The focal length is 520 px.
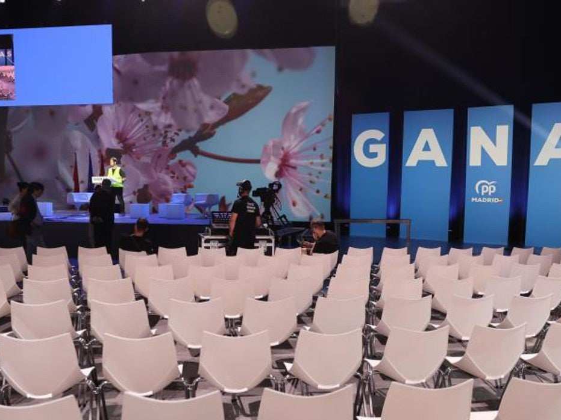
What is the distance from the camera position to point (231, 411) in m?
3.74

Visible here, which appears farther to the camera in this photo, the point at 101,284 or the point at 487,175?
the point at 487,175

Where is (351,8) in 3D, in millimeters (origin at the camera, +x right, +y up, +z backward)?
(1760, 4980, -12677)

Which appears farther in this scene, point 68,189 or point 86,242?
point 68,189

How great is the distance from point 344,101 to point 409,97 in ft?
5.44

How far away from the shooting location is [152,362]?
10.7 ft

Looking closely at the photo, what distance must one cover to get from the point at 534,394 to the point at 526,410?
93 mm

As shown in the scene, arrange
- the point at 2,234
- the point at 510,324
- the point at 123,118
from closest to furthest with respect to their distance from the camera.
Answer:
1. the point at 510,324
2. the point at 2,234
3. the point at 123,118

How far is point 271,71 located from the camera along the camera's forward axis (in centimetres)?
1400

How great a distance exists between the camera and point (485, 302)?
4.33m

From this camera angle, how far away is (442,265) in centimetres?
649

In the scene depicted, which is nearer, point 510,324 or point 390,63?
point 510,324

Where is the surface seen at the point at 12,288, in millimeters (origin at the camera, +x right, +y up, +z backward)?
(-2936, -863, -5792)

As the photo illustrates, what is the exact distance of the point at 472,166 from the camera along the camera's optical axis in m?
11.9

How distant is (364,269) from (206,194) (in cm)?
832

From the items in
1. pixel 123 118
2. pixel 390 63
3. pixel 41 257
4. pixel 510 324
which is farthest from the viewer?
pixel 123 118

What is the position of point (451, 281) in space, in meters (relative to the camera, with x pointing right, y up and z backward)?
(1.69, -0.71, -5.01)

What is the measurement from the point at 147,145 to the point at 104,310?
11327 mm

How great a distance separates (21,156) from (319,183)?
352 inches

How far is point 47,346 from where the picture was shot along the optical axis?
10.4 feet

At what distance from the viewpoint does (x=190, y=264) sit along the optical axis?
6009mm

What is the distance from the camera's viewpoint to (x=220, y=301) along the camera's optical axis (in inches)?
160

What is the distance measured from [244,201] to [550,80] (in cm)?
771
